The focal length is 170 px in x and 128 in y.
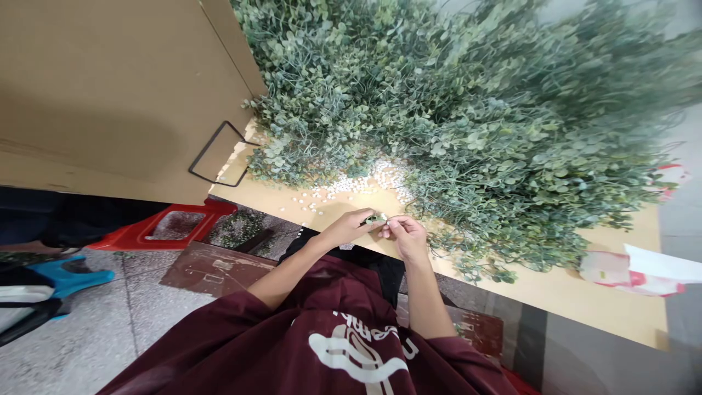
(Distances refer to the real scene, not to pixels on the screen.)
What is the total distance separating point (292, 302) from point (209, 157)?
42.9 centimetres

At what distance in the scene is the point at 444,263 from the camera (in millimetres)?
393

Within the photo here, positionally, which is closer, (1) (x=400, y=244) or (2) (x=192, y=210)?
(1) (x=400, y=244)

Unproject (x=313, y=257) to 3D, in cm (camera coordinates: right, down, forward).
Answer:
(-5.6, 15.0, 32.7)

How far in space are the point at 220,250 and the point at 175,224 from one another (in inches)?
33.46

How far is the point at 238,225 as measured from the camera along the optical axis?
3.546ft

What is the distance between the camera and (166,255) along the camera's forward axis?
1.05 m

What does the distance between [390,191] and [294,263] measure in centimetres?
29.2

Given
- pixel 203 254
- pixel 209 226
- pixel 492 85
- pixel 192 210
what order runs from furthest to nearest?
pixel 209 226 → pixel 192 210 → pixel 203 254 → pixel 492 85

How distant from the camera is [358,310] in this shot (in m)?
0.36

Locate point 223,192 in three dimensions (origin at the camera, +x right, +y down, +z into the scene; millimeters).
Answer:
(-262, -15, 381)

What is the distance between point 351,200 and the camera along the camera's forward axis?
1.323 feet

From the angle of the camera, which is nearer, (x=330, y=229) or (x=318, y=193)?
(x=330, y=229)

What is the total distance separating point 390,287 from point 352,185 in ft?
1.22

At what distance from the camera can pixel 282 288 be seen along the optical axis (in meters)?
0.32

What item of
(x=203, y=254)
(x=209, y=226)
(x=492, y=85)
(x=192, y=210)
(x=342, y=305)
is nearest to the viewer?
(x=492, y=85)

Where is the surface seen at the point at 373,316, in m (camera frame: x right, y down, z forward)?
(0.065, 0.335, 0.371)

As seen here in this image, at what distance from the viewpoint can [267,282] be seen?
322mm

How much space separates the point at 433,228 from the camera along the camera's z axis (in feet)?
1.36

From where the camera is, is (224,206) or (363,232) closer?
(363,232)

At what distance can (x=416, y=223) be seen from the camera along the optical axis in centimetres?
34.0

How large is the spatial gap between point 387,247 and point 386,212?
10.4 cm

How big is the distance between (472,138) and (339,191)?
0.895 feet
